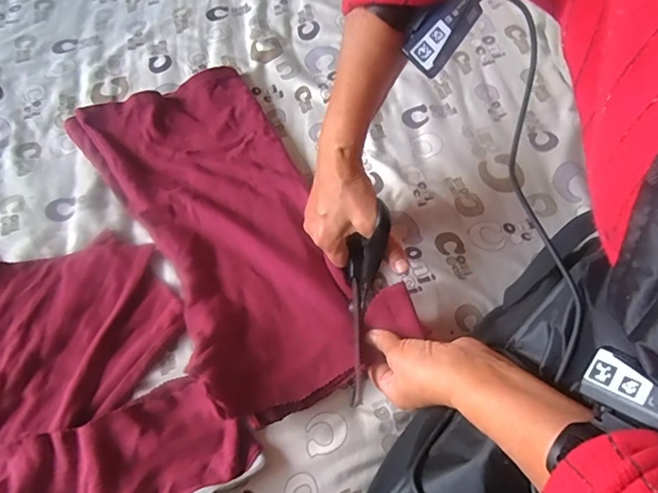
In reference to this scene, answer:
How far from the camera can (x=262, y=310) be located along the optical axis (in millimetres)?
519

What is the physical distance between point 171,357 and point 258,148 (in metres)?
0.277

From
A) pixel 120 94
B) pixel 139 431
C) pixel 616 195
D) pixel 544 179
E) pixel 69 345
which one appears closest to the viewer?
pixel 616 195

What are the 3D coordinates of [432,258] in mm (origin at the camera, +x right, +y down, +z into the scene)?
(115, 13, 556)

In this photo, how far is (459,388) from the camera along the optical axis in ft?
1.241

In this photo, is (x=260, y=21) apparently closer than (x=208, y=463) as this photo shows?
No

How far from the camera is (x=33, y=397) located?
18.78 inches

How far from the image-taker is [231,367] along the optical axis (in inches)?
18.25

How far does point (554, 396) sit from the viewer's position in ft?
1.113

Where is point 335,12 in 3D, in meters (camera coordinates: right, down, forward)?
(0.010, -0.354, 0.761)

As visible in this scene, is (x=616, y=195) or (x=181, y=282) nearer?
(x=616, y=195)

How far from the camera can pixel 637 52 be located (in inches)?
8.72

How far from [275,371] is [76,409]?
7.24 inches

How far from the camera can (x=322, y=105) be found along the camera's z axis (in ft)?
2.237

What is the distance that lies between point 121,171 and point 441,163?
0.391 meters

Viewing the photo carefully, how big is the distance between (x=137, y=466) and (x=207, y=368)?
4.01 inches

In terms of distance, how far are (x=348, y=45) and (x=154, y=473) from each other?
41.3 cm

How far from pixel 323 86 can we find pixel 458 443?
0.490m

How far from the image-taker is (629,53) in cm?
22.4

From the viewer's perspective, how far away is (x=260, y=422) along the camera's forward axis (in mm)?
467

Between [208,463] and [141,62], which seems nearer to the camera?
[208,463]

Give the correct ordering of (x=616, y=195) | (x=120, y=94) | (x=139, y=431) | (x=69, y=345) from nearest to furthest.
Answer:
1. (x=616, y=195)
2. (x=139, y=431)
3. (x=69, y=345)
4. (x=120, y=94)

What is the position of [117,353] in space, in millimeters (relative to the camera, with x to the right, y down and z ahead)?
(-211, 106, 502)
